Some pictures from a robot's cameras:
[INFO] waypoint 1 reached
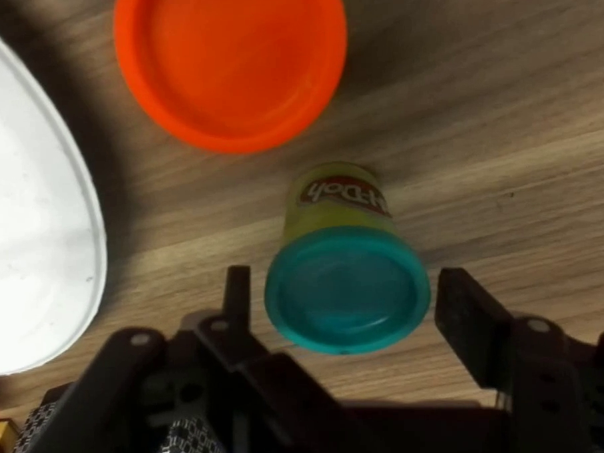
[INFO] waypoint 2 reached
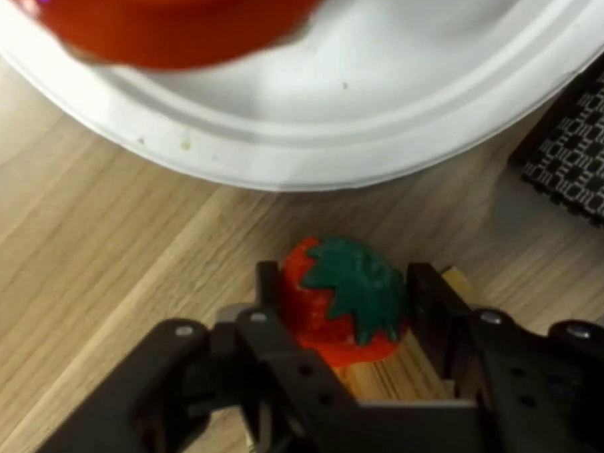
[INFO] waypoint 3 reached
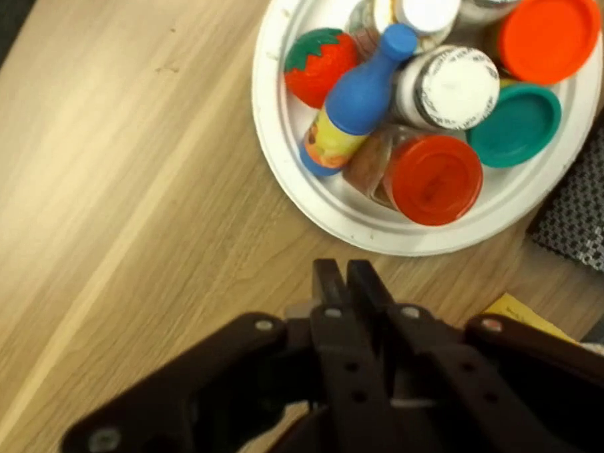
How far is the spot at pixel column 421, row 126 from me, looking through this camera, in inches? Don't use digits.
eleven inches

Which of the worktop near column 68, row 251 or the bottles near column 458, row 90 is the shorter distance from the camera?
the bottles

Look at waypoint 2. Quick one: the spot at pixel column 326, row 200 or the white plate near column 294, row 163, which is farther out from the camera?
the spot at pixel column 326, row 200

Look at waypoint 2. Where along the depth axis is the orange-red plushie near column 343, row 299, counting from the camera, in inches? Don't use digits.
six inches

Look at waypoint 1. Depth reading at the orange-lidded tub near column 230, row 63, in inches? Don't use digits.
four inches

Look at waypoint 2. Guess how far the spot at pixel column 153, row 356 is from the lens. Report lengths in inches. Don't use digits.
four inches

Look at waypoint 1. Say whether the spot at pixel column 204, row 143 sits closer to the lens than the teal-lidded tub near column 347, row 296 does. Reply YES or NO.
YES

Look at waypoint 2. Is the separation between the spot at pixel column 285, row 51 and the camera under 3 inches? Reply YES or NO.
NO

